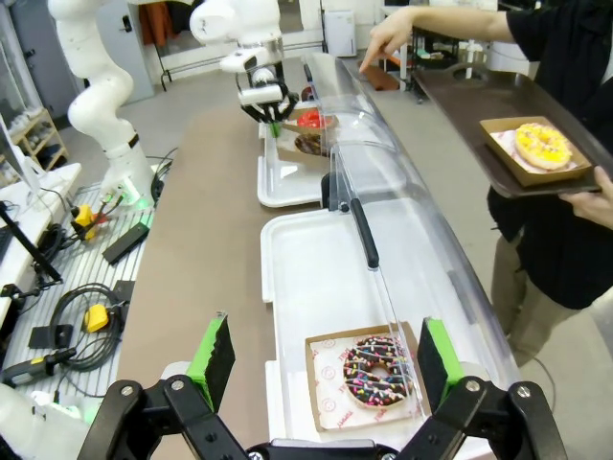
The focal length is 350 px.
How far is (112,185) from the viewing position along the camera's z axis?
3.073 ft

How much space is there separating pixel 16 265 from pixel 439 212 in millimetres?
1136

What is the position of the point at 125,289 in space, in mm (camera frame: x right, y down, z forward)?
(-438, 127, 753)

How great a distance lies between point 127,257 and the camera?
2.783ft

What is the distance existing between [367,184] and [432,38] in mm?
3025

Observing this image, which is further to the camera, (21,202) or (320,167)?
(21,202)

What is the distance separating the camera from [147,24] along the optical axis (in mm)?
3358

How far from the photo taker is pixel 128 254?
0.855 metres

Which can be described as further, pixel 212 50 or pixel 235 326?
pixel 212 50

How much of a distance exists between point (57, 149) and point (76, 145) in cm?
35.7

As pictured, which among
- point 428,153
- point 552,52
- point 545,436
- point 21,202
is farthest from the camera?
point 428,153

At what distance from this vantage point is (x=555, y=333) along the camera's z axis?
4.174 feet

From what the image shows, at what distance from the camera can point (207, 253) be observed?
62.5 centimetres

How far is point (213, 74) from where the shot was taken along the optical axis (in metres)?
3.956

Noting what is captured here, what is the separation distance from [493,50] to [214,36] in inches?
119.95

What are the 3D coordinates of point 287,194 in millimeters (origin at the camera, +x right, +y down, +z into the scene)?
(-41, -88, 706)

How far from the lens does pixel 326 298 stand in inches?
20.62

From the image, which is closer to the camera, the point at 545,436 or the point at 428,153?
the point at 545,436

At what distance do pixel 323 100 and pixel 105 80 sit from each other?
2.033 ft

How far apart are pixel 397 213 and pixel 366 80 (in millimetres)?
3010

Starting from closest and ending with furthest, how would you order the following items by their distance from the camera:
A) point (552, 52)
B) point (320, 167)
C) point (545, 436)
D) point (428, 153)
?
point (545, 436), point (552, 52), point (320, 167), point (428, 153)

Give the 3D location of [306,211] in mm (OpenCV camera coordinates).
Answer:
(-2, -50, 673)

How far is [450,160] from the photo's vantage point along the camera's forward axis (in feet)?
7.202
